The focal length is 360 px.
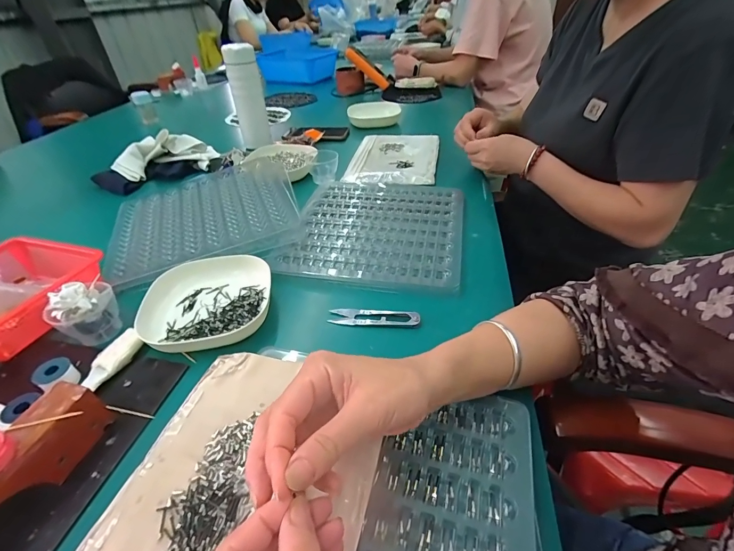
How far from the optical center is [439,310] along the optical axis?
40.9cm

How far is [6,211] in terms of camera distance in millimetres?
928

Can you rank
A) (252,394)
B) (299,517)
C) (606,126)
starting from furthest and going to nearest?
1. (606,126)
2. (252,394)
3. (299,517)

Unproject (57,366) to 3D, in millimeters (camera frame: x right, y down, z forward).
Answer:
(-300, 88, 347)

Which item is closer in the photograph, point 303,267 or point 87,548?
point 87,548

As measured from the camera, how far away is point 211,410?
0.307m

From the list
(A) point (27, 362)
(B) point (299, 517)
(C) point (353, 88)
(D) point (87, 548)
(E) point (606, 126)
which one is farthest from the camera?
(C) point (353, 88)

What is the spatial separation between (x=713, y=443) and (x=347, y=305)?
0.385 m

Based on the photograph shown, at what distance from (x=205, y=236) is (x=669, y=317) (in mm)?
532

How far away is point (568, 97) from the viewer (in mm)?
571

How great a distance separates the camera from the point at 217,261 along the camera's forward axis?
0.467m

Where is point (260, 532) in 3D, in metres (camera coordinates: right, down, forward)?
(-0.056, 0.135, 0.189)

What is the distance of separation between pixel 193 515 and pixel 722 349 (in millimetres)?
357

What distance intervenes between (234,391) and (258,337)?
9.2 cm

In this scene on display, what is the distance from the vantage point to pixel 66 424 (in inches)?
11.03

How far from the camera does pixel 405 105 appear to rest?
1140 mm

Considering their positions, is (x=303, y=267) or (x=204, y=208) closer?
(x=303, y=267)

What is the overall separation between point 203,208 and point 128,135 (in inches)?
48.31

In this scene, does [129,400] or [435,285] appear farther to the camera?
[435,285]

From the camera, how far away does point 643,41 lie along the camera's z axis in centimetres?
46.4

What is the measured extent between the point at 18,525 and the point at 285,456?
233 millimetres

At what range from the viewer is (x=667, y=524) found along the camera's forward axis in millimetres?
563

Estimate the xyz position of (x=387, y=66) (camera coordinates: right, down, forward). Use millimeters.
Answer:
(96, -975, 1672)
